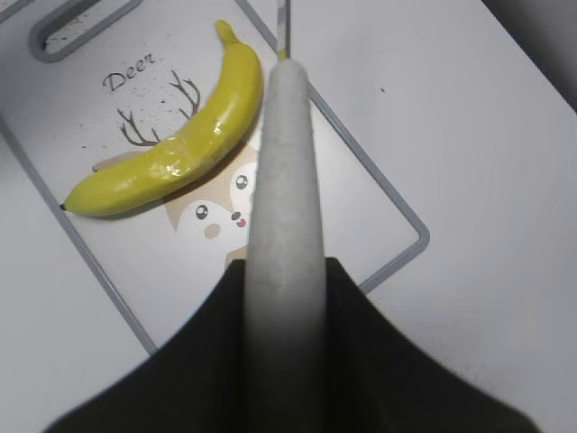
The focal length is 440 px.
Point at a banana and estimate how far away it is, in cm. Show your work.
Pixel: (127, 185)
Opposite edges: (114, 214), (254, 51)
Size in pixels = sqrt((254 - 114)^2 + (214 - 51)^2) = 215 px
Physical size: about 15.9 cm
Distance from the camera = focal length * physical size / size in pixels = 440 * 15.9 / 215 = 32.5 cm
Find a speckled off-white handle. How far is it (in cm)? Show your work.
Pixel: (285, 289)
Opposite edges: (249, 245), (322, 245)
Size in pixels = 322 - 249 = 73 px
Physical size: about 1.6 cm
Distance from the camera = focal length * physical size / size in pixels = 440 * 1.6 / 73 = 9.6 cm
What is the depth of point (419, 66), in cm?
34.3
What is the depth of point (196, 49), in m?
0.357
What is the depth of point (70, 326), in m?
0.346
